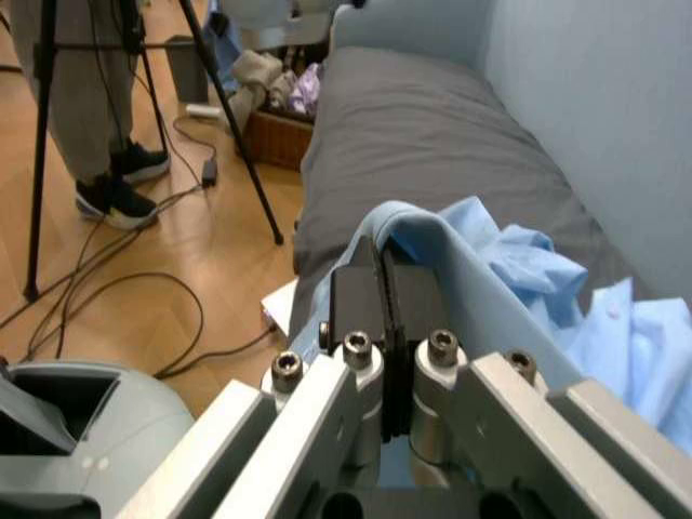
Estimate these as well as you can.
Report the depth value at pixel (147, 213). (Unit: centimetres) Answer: 121.5 centimetres.
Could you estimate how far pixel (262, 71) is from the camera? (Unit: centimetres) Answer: 146.5 centimetres.
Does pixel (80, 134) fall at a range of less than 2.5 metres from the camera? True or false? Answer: True.
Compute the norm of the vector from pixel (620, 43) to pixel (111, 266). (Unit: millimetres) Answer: 1369 millimetres.
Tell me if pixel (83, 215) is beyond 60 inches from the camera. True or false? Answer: False.
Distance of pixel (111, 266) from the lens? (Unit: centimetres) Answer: 107.3 centimetres.
